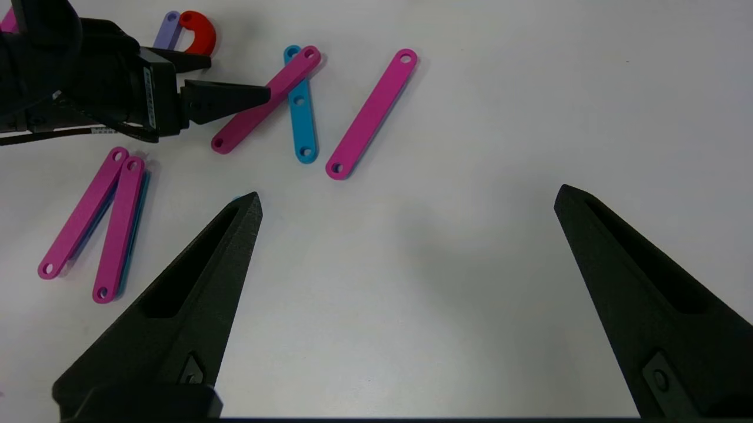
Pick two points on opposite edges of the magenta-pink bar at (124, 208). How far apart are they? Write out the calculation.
Real span ≈ 12.8 cm
Endpoints: (102, 302), (136, 157)
Span in the image = √((136 - 102)² + (302 - 157)²) = 149 px
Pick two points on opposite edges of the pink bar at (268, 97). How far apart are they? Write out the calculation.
Real span ≈ 12.8 cm
Endpoints: (215, 151), (317, 50)
Span in the image = √((317 - 215)² + (151 - 50)²) = 144 px
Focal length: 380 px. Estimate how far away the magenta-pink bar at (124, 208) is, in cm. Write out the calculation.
Depth = focal length · real span / span in the image = 380 · 12.8 / 149 = 32.6 cm
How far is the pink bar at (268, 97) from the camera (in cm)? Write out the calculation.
Depth = focal length · real span / span in the image = 380 · 12.8 / 144 = 33.8 cm
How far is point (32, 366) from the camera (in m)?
0.318
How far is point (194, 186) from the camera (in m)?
0.339
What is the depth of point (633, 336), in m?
0.084
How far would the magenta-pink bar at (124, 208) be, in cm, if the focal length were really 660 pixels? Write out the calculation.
Depth = focal length · real span / span in the image = 660 · 12.8 / 149 = 56.7 cm
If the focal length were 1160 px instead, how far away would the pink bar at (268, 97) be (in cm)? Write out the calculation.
Depth = focal length · real span / span in the image = 1160 · 12.8 / 144 = 103.1 cm
